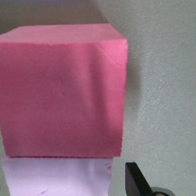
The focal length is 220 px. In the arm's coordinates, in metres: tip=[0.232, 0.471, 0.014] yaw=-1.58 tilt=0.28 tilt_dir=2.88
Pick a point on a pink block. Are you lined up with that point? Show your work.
Pink block: at (61, 98)
Spot straight below the gripper: (62, 165)
Error right in the image ≈ 0.007 m
Error up in the image ≈ 0.075 m
Image right, in the arm's axes = (cos(yaw), sin(yaw)) = (cos(-1.58), sin(-1.58)) = (-0.009, -1.000)
Image up, in the arm's axes = (-sin(yaw), cos(yaw)) = (1.000, -0.009)
Move = error right × image right + error up × image up = 0.007 × (-0.009, -1.000) + 0.075 × (1.000, -0.009) = (0.075, -0.008) m
Goal = tip + move = (0.232, 0.471) + (0.075, -0.008) = (0.307, 0.463) m
Length of the move = √(0.075² + (-0.008)²) = 0.075 m
Lined up (within 0.02 m)? 0.075 ≥ 0.02, so no
